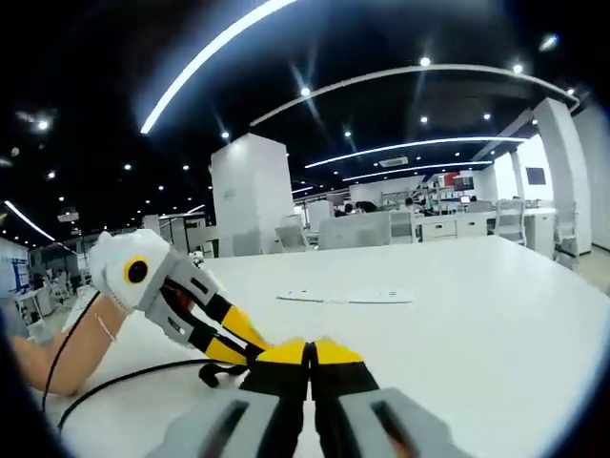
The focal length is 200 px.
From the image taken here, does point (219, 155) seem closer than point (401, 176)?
Yes

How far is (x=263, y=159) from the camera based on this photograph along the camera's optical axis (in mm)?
3043

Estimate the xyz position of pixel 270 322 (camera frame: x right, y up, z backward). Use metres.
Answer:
(-0.065, -0.138, -0.326)

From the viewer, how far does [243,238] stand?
3036mm

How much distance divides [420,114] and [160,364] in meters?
4.570

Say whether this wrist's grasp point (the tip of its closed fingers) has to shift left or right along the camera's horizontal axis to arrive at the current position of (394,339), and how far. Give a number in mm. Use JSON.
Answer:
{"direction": "right", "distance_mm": 99}

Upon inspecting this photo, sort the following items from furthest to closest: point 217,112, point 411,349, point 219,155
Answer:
point 219,155, point 217,112, point 411,349

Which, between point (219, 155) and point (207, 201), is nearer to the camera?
point (219, 155)

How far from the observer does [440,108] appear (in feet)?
8.337

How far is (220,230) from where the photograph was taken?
328.4cm

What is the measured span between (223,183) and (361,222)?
9.317ft

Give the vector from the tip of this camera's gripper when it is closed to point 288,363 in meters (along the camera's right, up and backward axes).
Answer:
(-0.020, 0.002, 0.049)

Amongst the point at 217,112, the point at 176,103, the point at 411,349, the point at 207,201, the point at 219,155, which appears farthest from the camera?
the point at 207,201

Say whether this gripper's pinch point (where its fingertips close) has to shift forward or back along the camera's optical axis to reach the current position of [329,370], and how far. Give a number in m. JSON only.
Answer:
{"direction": "back", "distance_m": 0.051}

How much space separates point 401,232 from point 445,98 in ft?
9.434

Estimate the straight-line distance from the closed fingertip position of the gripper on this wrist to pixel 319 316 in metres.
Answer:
0.212

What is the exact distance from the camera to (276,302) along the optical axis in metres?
0.418

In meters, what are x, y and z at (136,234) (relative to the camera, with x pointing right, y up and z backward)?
(-0.150, 0.008, -0.129)

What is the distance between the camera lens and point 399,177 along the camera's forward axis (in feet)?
16.052

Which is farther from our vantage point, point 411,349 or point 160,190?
point 160,190

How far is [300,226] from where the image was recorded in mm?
2597

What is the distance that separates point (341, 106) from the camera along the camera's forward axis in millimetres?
2869

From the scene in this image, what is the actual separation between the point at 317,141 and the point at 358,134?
3.156 feet

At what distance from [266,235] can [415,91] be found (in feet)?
11.387

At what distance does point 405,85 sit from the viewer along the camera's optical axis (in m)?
2.127

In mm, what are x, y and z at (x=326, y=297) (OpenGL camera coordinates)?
(39, -111, -406)

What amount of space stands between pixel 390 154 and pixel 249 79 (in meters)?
4.091
